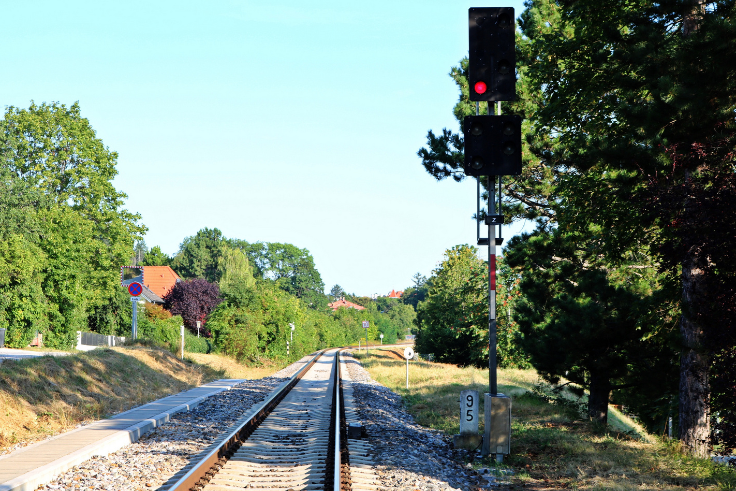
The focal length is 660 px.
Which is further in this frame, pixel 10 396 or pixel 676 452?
pixel 10 396

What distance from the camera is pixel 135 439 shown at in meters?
11.5

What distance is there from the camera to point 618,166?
11.1m

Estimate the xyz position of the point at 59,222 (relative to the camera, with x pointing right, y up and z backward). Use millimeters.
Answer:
(-18758, 1399, -39716)

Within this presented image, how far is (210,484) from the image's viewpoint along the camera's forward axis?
8.05 m

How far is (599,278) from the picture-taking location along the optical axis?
14.0m

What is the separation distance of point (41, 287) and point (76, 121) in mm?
14636

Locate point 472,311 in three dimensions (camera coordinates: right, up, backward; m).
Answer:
(7.07, -4.45, -44.44)

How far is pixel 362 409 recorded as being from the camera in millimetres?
17660

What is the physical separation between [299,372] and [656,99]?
1126 inches

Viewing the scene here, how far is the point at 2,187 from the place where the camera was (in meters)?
43.7

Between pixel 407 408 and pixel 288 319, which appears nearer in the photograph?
pixel 407 408

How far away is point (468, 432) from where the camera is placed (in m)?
11.2

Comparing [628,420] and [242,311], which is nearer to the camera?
[628,420]

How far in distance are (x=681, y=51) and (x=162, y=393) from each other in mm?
16786

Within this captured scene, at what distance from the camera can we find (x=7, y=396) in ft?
42.5

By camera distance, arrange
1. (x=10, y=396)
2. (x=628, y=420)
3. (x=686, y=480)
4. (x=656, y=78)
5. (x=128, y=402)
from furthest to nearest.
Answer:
(x=628, y=420) → (x=128, y=402) → (x=10, y=396) → (x=656, y=78) → (x=686, y=480)

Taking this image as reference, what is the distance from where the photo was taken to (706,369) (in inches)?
416

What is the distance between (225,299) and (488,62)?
4198cm

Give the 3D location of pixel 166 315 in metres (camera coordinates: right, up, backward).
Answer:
(-18.87, -6.58, -61.53)

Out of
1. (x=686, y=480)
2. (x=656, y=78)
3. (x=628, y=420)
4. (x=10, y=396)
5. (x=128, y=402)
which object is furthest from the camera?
(x=628, y=420)

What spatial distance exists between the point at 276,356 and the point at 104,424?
43046 millimetres

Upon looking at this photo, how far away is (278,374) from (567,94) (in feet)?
86.4
